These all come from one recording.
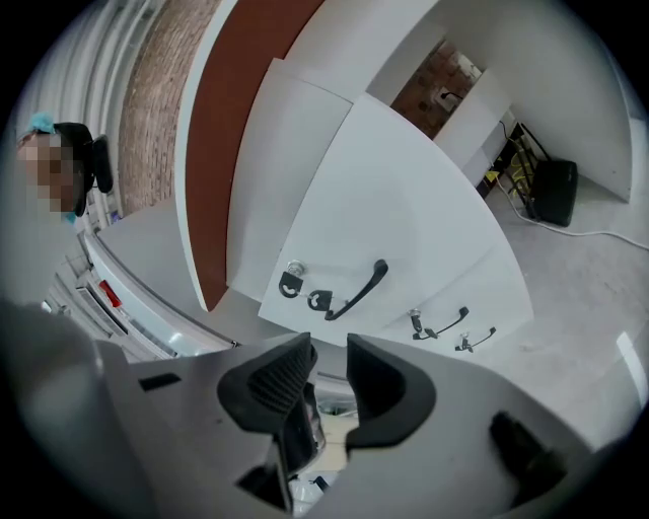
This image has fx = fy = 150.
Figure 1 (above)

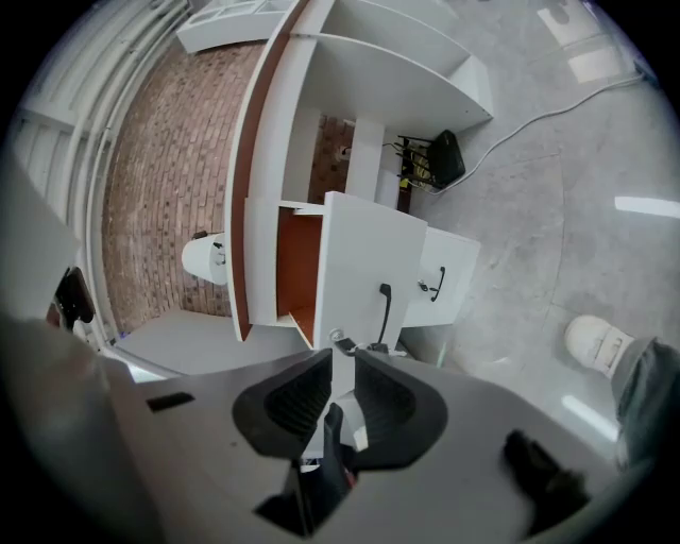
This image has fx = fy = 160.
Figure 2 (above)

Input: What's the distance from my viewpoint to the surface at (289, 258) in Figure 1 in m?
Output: Approximately 0.154 metres.
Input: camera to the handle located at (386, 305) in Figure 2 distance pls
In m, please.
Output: It's 0.213 metres away.
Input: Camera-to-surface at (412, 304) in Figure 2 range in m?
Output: I'd say 0.461 metres.
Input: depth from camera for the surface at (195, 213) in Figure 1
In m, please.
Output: It's roughly 0.105 metres from the lens.
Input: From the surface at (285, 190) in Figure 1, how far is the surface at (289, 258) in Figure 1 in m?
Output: Around 0.068 metres.
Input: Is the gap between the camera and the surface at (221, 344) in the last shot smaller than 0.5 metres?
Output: No.
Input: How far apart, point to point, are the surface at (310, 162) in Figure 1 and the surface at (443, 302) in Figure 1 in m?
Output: 0.236 metres
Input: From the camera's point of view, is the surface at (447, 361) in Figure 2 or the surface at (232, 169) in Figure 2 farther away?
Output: Probably the surface at (447, 361) in Figure 2.
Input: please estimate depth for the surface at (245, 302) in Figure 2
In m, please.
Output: Its depth is about 0.376 metres.
